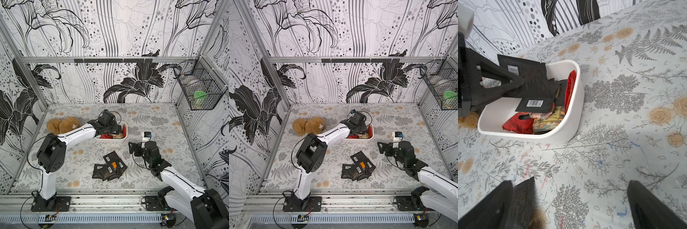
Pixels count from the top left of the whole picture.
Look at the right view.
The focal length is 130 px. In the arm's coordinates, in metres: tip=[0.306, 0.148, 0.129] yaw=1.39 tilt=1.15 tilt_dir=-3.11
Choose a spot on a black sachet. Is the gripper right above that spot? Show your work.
Black sachet: pixel (521, 198)
Where the gripper would land: (604, 201)
Offset right in the picture ~ -0.142 m
Offset up in the picture ~ 0.007 m
Picture right, in the arm's axes = (cos(yaw), sin(yaw)) = (cos(1.39), sin(1.39)) = (0.180, 0.984)
Picture up, in the arm's axes = (-sin(yaw), cos(yaw)) = (-0.984, 0.180)
Move = offset right * picture right + offset up * picture up = -0.142 * (0.180, 0.984) + 0.007 * (-0.984, 0.180) = (-0.032, -0.138) m
New position = tip + move = (0.306, 0.148) + (-0.032, -0.138) = (0.274, 0.010) m
Distance to move = sqrt((-0.032)**2 + (-0.138)**2) = 0.142 m
Lined up (within 0.02 m)? 0.142 >= 0.02, so no
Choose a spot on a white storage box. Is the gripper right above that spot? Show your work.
White storage box: pixel (556, 136)
Where the gripper would land: (604, 201)
Offset right in the picture ~ -0.052 m
Offset up in the picture ~ 0.080 m
Picture right, in the arm's axes = (cos(yaw), sin(yaw)) = (cos(1.39), sin(1.39)) = (0.180, 0.984)
Picture up, in the arm's axes = (-sin(yaw), cos(yaw)) = (-0.984, 0.180)
Move = offset right * picture right + offset up * picture up = -0.052 * (0.180, 0.984) + 0.080 * (-0.984, 0.180) = (-0.088, -0.037) m
New position = tip + move = (0.306, 0.148) + (-0.088, -0.037) = (0.218, 0.111) m
Distance to move = sqrt((-0.088)**2 + (-0.037)**2) = 0.095 m
Lined up (within 0.02 m)? 0.095 >= 0.02, so no
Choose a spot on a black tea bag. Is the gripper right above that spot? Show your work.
Black tea bag: pixel (531, 75)
Where the gripper would land: (604, 201)
Offset right in the picture ~ -0.092 m
Offset up in the picture ~ 0.190 m
Picture right, in the arm's axes = (cos(yaw), sin(yaw)) = (cos(1.39), sin(1.39)) = (0.180, 0.984)
Picture up, in the arm's axes = (-sin(yaw), cos(yaw)) = (-0.984, 0.180)
Move = offset right * picture right + offset up * picture up = -0.092 * (0.180, 0.984) + 0.190 * (-0.984, 0.180) = (-0.204, -0.056) m
New position = tip + move = (0.306, 0.148) + (-0.204, -0.056) = (0.102, 0.092) m
Distance to move = sqrt((-0.204)**2 + (-0.056)**2) = 0.212 m
Lined up (within 0.02 m)? 0.212 >= 0.02, so no
